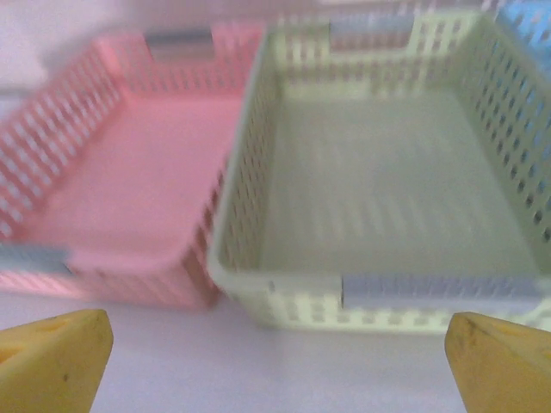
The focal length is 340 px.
### Which direction of camera yaw, right or left, would bring the pale green basket @ (385, 206) closer to the middle of the image?
Right.

### If this photo were printed on thin paper and viewed from the back against a light, which side would the pale green basket @ (385, 206) be on, left or right?
Left.

